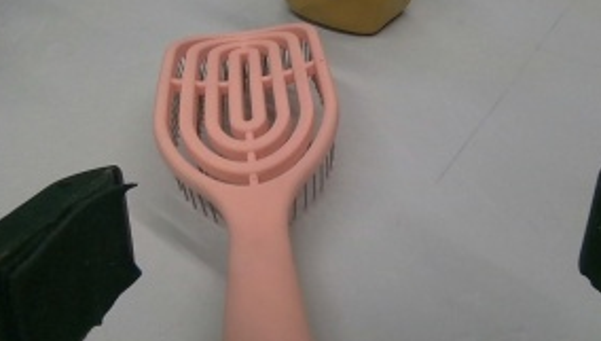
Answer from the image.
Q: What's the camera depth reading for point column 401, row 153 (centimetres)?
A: It's about 21.0 centimetres away.
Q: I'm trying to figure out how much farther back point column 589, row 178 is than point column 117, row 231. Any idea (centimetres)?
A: 11.0 centimetres farther.
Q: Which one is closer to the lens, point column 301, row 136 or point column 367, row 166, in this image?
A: Point column 301, row 136 is closer.
